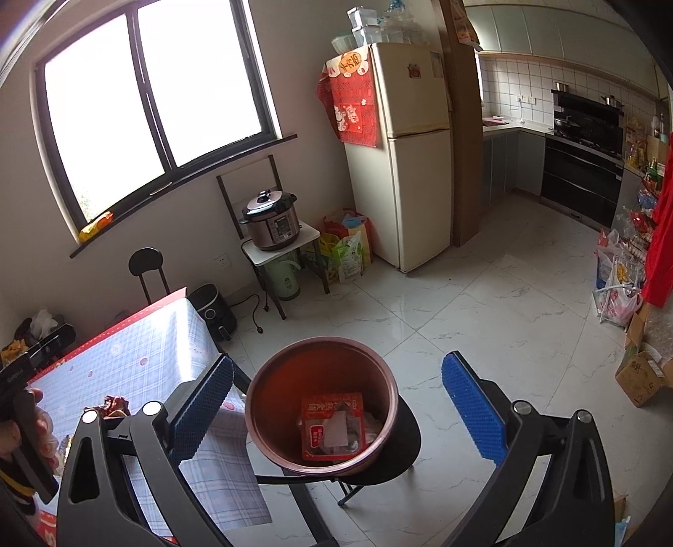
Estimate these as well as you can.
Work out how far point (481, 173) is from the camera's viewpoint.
151 cm.
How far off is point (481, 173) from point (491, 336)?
113 cm.
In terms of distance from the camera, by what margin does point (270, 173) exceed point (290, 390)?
98 cm.
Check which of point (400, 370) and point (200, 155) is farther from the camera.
Point (200, 155).
